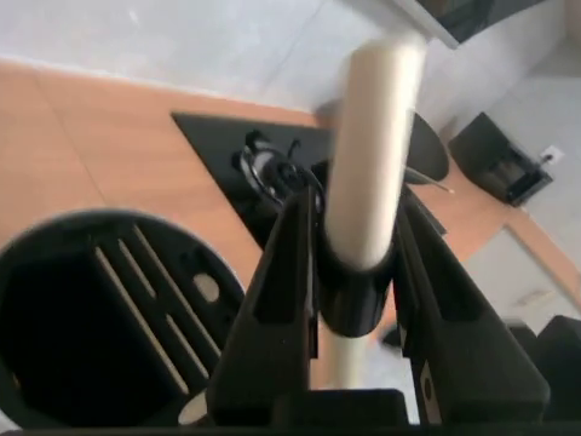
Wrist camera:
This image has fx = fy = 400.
From where this photo was taken, how far away is the spot at pixel (38, 99), in meters? Number only. 0.485
I'm trying to tell which is farther from the camera, the spot at pixel (240, 265) or the spot at pixel (396, 29). spot at pixel (396, 29)
Ranking the spot at pixel (218, 61) and the spot at pixel (438, 28) by distance from the camera, which comes out farther? spot at pixel (438, 28)
How far does the camera sit from the spot at pixel (193, 75), in meters? Number only. 0.699
Check: the spot at pixel (473, 179) nearer than 2 m to camera? Reply YES or NO. YES.
